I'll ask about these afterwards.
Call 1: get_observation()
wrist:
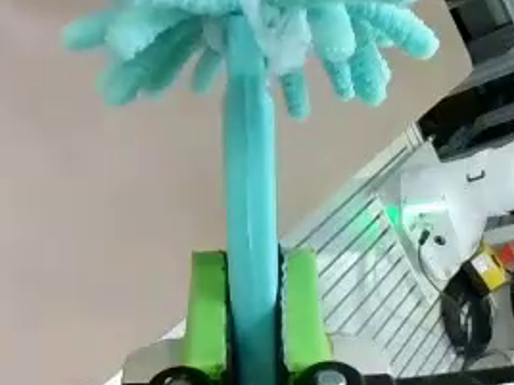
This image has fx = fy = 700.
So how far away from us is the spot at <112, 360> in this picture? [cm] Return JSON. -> {"result_cm": 62.7}
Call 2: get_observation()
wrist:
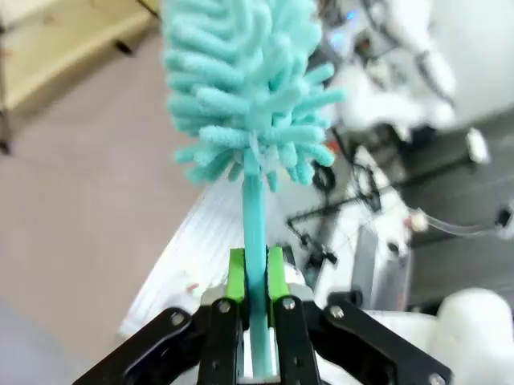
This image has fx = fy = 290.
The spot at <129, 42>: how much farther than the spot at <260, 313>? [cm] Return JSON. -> {"result_cm": 53.1}
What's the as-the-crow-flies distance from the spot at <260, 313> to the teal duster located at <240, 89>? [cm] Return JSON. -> {"result_cm": 10.4}
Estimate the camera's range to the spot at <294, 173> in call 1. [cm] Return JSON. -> {"result_cm": 85.4}
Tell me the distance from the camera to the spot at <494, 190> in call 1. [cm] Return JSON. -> {"result_cm": 111.7}
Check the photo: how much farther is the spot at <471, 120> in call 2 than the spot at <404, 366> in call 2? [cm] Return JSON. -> {"result_cm": 307.7}
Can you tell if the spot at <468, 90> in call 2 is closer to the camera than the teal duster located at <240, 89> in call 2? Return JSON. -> {"result": false}
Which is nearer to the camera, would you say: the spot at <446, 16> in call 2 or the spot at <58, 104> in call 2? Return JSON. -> {"result": "spot at <58, 104> in call 2"}
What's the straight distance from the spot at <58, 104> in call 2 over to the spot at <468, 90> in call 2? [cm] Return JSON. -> {"result_cm": 410.7}
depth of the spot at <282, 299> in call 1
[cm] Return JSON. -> {"result_cm": 13.3}
